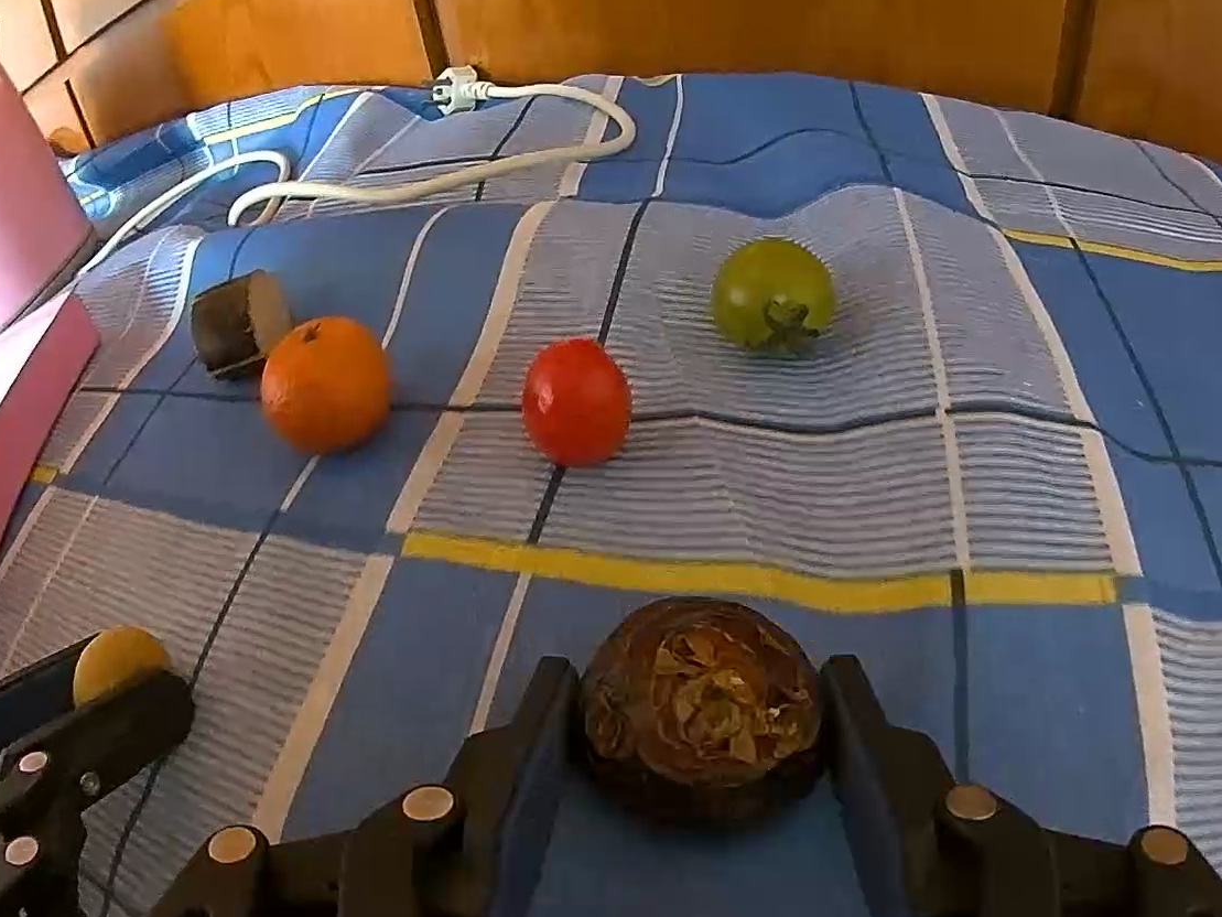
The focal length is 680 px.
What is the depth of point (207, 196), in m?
0.307
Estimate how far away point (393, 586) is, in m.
0.142
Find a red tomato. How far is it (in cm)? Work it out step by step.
Location: (573, 397)
Edges: (576, 337), (576, 465)
Size in the image = 465 - 337 = 128 px
Real size ≈ 2.9 cm
Distance from the camera = focal length * real size / size in the image = 680 * 2.9 / 128 = 15.4 cm
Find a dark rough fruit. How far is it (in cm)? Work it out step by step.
Location: (701, 700)
Edges: (580, 711), (820, 711)
Size in the image = 820 - 580 = 240 px
Real size ≈ 3.8 cm
Distance from the camera = focal length * real size / size in the image = 680 * 3.8 / 240 = 10.8 cm
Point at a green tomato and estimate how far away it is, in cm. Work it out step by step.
Location: (775, 288)
Edges: (712, 294), (833, 294)
Size in the image = 833 - 712 = 121 px
Real size ≈ 3.2 cm
Distance from the camera = focal length * real size / size in the image = 680 * 3.2 / 121 = 18.0 cm
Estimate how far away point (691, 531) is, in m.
0.147
